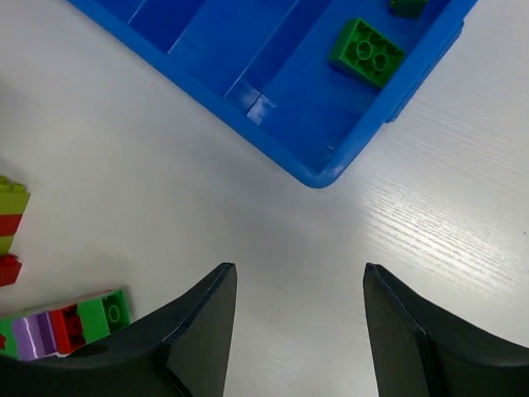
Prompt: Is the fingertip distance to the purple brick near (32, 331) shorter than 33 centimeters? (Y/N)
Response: Y.

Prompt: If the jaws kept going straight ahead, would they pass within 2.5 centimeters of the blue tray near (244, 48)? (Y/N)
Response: N.

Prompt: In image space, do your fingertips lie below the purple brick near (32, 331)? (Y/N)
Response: N.

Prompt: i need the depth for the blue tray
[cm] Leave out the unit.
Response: 31.9

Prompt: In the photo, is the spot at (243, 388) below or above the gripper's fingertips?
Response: Below.

